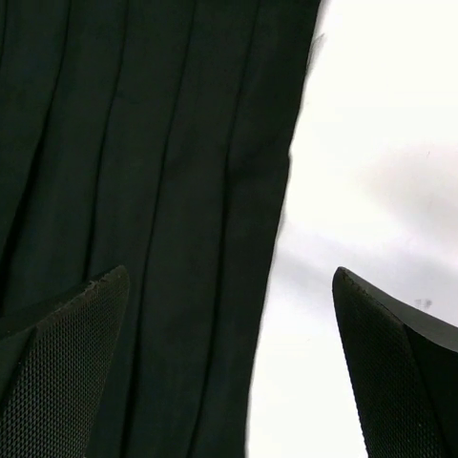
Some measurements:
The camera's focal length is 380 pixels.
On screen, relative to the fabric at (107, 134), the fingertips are lower.
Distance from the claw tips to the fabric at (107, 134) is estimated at 15.7 centimetres.
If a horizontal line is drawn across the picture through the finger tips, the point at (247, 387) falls below it.
